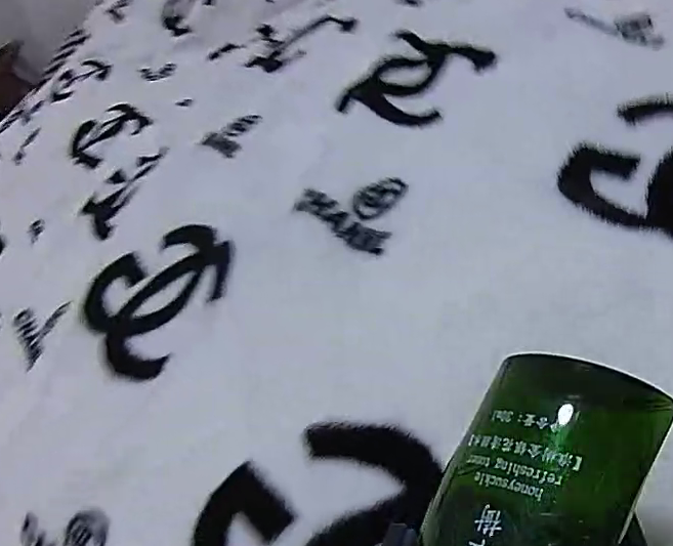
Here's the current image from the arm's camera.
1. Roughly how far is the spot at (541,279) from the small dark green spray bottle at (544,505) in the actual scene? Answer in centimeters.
Somewhere around 12.5 centimeters.
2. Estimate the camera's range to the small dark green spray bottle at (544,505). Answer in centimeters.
The depth is 8.7 centimeters.
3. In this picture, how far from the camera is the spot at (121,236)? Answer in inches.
Looks like 15.5 inches.
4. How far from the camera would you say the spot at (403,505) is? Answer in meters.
About 0.164 meters.
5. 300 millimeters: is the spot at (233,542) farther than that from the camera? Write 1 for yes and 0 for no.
0
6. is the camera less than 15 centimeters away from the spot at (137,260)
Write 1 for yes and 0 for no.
0
